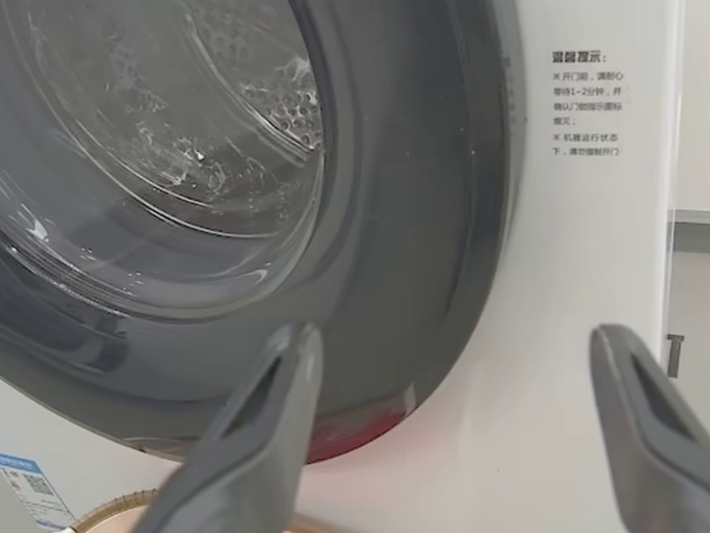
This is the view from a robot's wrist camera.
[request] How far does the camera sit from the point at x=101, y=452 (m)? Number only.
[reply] 0.570
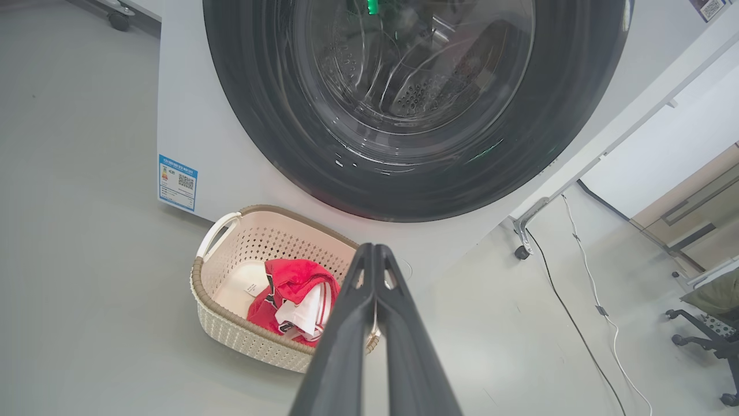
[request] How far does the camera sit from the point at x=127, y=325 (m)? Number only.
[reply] 0.370
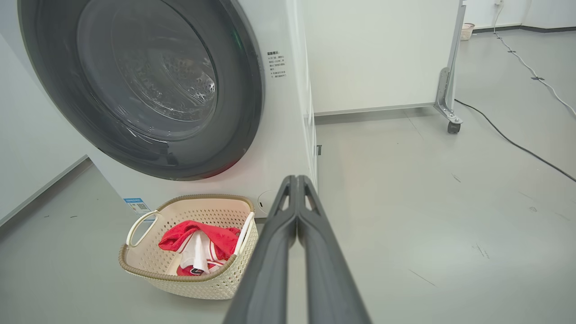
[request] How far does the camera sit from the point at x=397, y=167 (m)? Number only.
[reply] 0.802
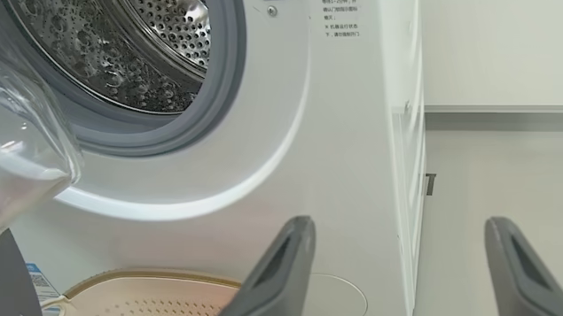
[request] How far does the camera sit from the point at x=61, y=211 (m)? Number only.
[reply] 0.591
